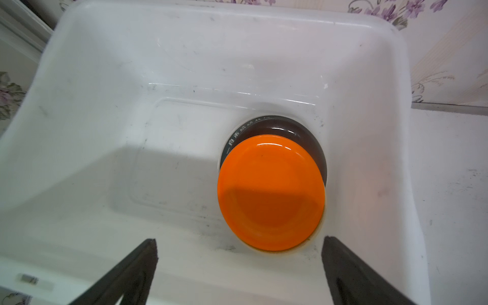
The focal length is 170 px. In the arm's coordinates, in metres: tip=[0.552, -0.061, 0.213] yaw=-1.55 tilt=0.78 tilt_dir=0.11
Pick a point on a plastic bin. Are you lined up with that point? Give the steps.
Plastic bin: pixel (185, 52)
Where the gripper would land if lowered straight down: (248, 226)
Error right in the picture ≈ -0.096 m
Error up in the picture ≈ 0.246 m
Picture right, in the arm's axes = (cos(yaw), sin(yaw)) = (cos(-1.55), sin(-1.55)) = (0.021, -1.000)
Picture up, in the arm's axes = (-sin(yaw), cos(yaw)) = (1.000, 0.021)
Move = error right · picture right + error up · picture up = -0.096 · (0.021, -1.000) + 0.246 · (1.000, 0.021) = (0.244, 0.101) m
New position = tip + move = (0.552, -0.061) + (0.244, 0.101) = (0.796, 0.040) m
Distance to move = √(0.244² + 0.101²) = 0.264 m
Lined up (within 0.02 m)? 0.264 ≥ 0.02, so no
